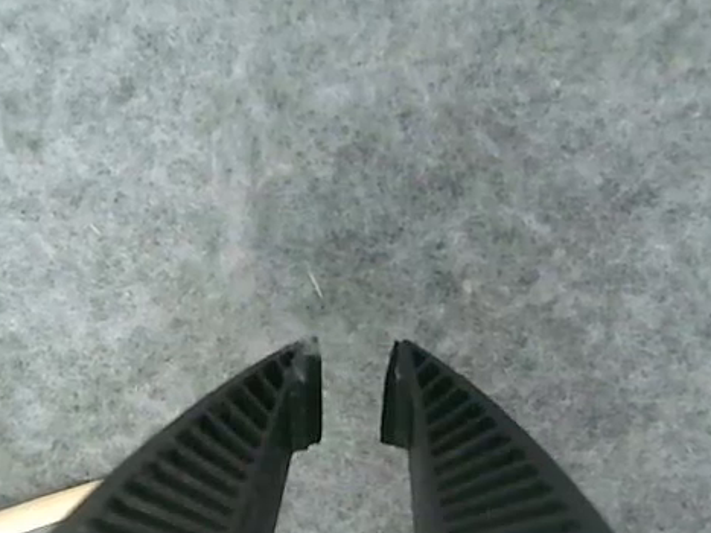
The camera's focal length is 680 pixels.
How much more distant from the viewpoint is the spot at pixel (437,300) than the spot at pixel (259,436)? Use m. Looks like 0.036 meters.
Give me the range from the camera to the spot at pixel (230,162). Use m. Approximately 0.141 meters.
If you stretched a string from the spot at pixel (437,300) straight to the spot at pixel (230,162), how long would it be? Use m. Approximately 0.051 meters.
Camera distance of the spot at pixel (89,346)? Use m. Around 0.147 meters.
